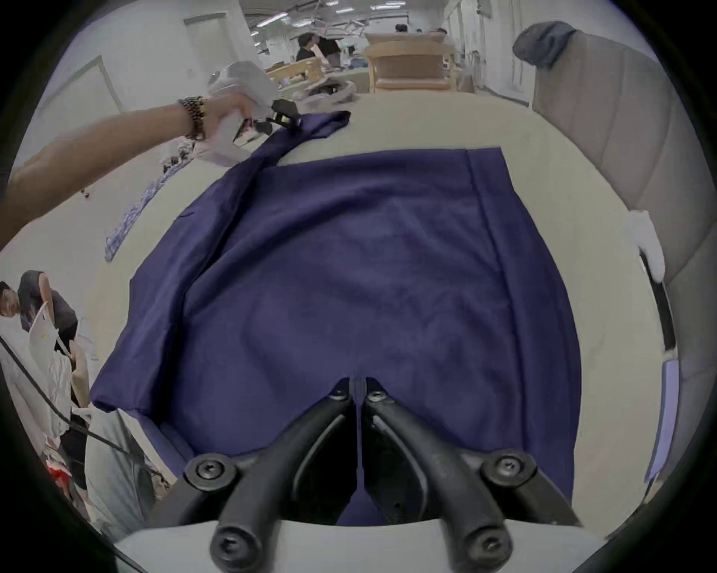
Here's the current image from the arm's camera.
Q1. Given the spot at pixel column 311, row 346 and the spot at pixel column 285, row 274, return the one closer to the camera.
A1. The spot at pixel column 311, row 346

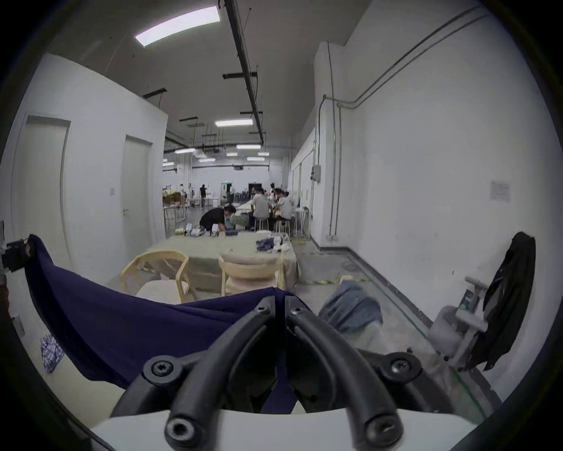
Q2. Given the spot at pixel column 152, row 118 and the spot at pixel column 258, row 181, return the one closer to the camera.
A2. The spot at pixel column 152, row 118

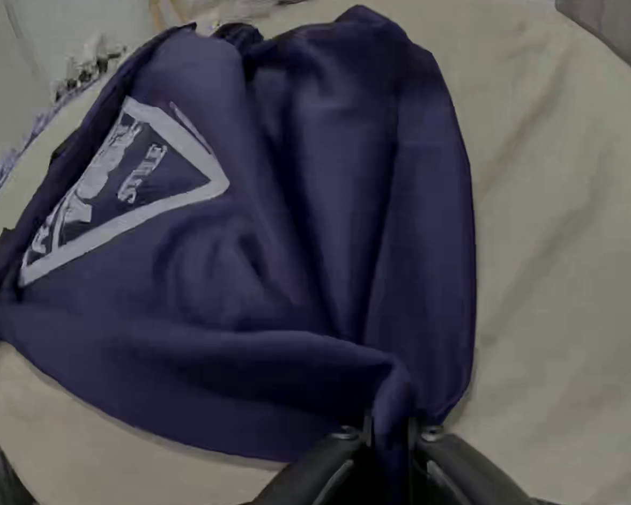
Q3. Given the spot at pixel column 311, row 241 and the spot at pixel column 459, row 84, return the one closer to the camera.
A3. The spot at pixel column 311, row 241

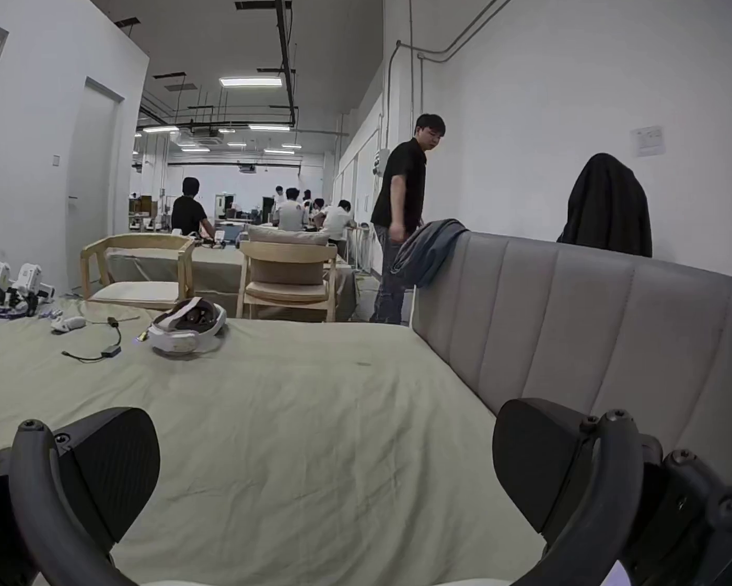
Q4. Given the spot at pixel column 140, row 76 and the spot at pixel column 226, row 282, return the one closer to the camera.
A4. The spot at pixel column 226, row 282

